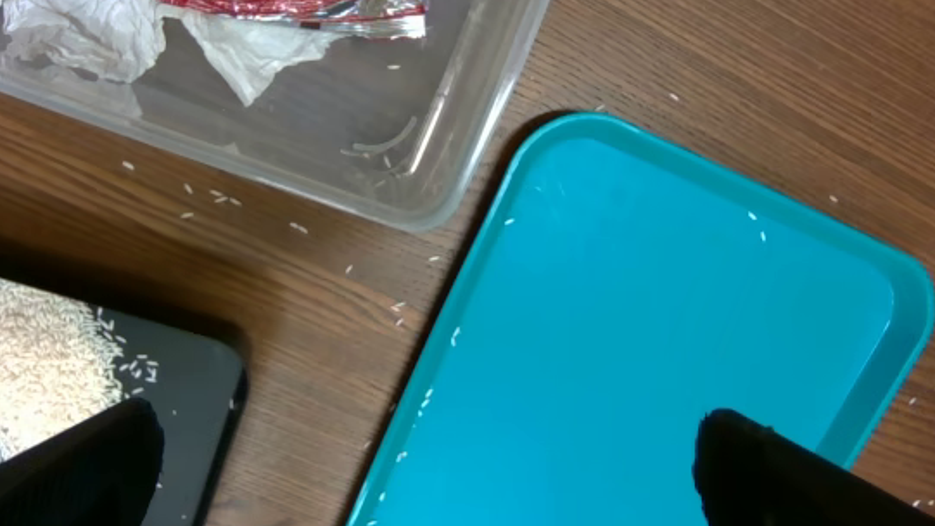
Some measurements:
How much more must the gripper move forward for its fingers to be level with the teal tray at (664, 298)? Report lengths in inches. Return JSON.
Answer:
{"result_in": 9.0}
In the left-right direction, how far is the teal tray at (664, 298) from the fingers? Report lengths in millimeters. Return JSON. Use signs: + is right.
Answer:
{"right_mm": 148}
